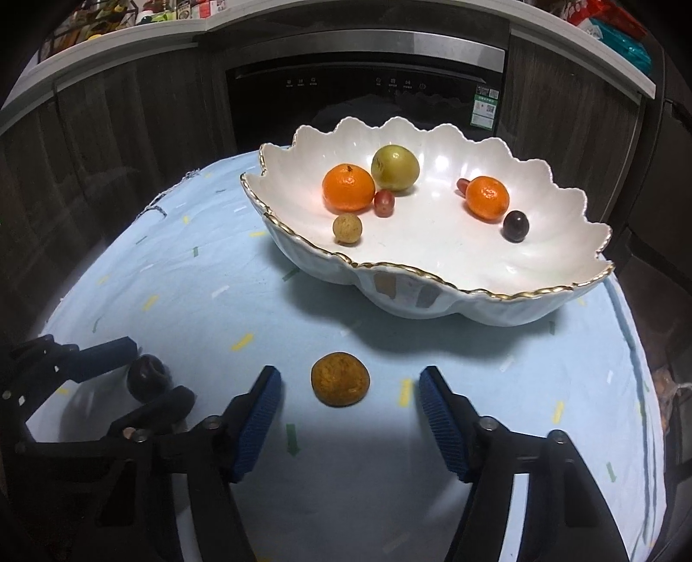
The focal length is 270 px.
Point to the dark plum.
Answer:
(147,380)

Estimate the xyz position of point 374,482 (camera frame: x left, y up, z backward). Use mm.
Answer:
(-11, -82, -98)

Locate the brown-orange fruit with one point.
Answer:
(341, 384)

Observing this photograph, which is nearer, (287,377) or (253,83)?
(287,377)

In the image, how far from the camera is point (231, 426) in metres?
0.074

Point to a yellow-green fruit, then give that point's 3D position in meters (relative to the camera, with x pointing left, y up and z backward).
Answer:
(395, 167), at (-0.041, 0.118, -0.223)

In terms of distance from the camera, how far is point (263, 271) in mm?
187

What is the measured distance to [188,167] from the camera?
47.8cm

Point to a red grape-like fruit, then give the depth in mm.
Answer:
[384, 203], 213 mm

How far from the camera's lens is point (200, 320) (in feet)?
0.514

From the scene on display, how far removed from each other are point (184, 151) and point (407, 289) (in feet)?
2.022

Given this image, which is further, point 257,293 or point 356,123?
point 356,123

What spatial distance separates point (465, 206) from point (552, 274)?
11.8cm

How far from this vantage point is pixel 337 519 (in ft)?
0.281

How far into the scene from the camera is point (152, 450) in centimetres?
5.5

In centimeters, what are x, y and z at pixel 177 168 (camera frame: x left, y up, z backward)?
(37.9, 28.2, -44.8)

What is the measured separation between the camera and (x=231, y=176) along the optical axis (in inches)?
12.07

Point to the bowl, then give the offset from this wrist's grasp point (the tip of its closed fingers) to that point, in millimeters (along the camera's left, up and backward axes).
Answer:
[433,294], offset (-29, 37, 35)

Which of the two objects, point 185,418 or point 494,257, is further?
point 494,257

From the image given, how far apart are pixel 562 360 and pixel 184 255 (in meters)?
0.302

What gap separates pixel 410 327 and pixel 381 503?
0.099m

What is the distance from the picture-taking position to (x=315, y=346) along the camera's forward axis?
0.481ft

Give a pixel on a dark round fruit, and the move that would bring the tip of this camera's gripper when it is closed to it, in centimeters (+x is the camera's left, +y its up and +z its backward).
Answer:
(516,226), offset (-14.1, 9.7, -6.4)
